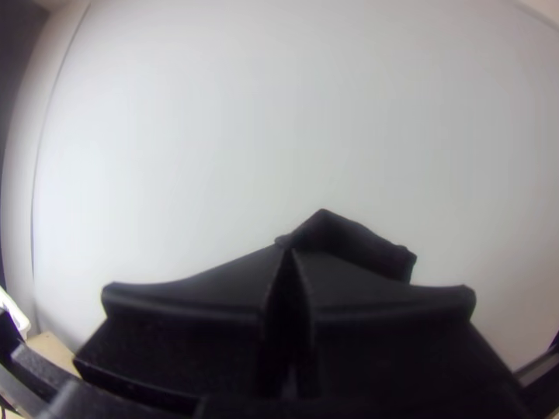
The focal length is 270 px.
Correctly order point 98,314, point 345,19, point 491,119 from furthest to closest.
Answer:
point 98,314
point 345,19
point 491,119

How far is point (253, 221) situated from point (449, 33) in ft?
1.957

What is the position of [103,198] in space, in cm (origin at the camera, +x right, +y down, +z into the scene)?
(-47.3, -1.6, 60.5)

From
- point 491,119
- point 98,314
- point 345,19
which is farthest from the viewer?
point 98,314

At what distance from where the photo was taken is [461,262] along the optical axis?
426 mm

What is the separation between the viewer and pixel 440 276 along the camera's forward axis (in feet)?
1.431

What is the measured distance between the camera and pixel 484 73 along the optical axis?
1.293 ft

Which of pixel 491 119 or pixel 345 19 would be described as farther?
pixel 345 19

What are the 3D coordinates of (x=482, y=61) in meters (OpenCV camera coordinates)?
(0.451, -0.313, 0.392)

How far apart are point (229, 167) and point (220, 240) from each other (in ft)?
0.479

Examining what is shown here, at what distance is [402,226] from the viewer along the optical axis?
1.474 ft

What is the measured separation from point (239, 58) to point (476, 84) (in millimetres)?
524

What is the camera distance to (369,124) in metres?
0.458

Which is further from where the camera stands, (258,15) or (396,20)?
(258,15)

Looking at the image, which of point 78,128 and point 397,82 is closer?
point 397,82

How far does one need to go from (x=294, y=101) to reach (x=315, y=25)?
19.2cm

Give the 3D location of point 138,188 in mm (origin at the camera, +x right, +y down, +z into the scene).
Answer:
(-336, -41, 573)

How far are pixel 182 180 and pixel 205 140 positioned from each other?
0.099 metres

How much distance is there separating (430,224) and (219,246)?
0.409 metres

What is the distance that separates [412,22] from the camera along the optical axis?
423mm

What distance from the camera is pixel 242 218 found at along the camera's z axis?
0.511 metres

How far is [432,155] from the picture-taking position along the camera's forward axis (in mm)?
434

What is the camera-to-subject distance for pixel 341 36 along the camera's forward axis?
46.0 cm
